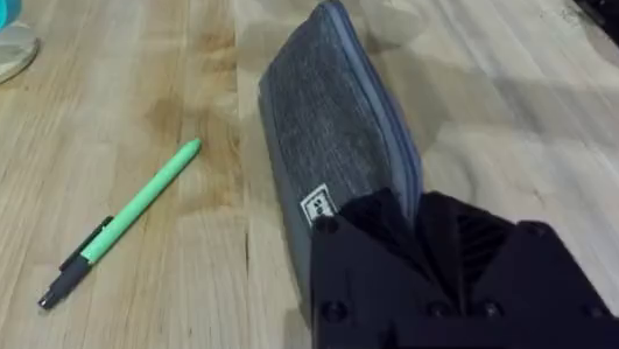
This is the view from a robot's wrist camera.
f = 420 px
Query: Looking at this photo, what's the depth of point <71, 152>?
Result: ~315 millimetres
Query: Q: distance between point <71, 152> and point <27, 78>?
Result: ~105 millimetres
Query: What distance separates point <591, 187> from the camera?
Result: ~317 millimetres
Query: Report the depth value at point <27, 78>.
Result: ~363 millimetres
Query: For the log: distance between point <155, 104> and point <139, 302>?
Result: ~170 millimetres
